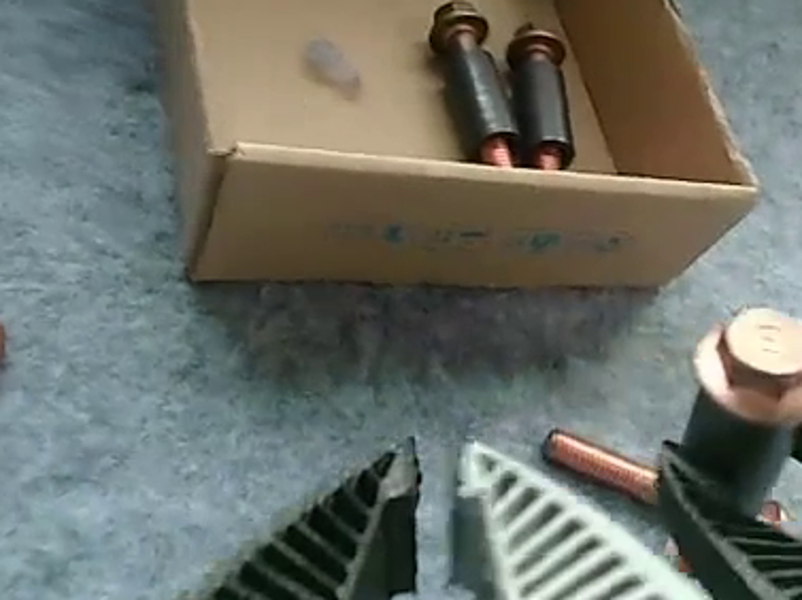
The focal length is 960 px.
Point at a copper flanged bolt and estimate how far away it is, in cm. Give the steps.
Pixel: (477, 98)
Edges: (445, 94), (500, 78)
Size in pixels = √((500 − 445)² + (94 − 78)²) = 57 px
Physical size ≈ 1.8 cm
Distance = focal length × physical size ÷ size in pixels = 960 × 1.8 ÷ 57 = 30.3 cm
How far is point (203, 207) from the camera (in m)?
0.222
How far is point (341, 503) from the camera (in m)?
0.117
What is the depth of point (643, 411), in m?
0.283
